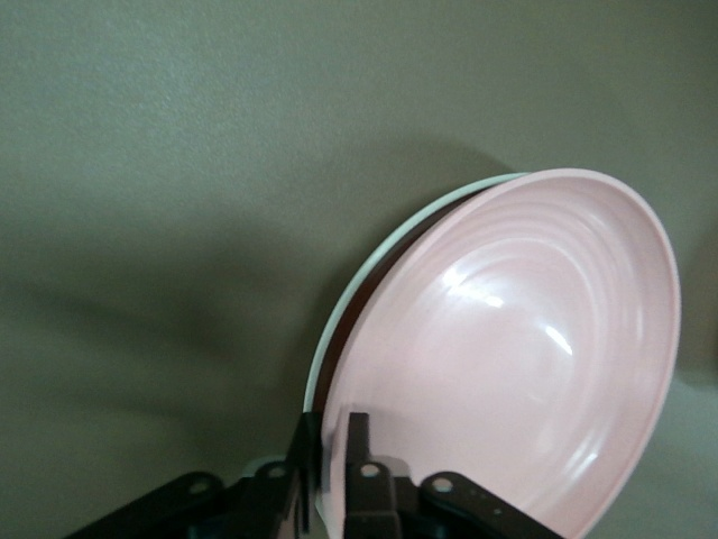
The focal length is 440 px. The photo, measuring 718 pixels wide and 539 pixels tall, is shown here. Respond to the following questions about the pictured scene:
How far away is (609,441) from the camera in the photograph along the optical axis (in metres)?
0.22

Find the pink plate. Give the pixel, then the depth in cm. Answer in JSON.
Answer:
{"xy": [515, 348], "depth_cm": 19.5}

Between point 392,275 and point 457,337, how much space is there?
4.9 centimetres

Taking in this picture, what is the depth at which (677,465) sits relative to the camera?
0.995 feet

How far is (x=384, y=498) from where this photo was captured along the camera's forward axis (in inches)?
4.08

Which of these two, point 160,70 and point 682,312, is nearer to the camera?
point 160,70

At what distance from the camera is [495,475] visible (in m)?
0.20

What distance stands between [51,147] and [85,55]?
1.24 inches

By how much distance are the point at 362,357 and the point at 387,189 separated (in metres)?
0.07

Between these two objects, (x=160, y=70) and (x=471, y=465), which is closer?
(x=160, y=70)

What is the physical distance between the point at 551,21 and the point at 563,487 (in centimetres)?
22.4

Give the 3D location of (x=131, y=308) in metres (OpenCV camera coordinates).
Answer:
(-0.084, 0.012, 0.157)

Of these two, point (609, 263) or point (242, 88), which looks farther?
point (609, 263)

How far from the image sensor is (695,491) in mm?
318

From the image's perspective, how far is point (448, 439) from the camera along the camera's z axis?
0.19m

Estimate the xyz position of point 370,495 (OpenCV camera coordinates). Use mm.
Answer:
(2, 54, 105)

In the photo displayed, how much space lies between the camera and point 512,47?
19.3 centimetres

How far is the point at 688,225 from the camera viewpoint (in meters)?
0.26
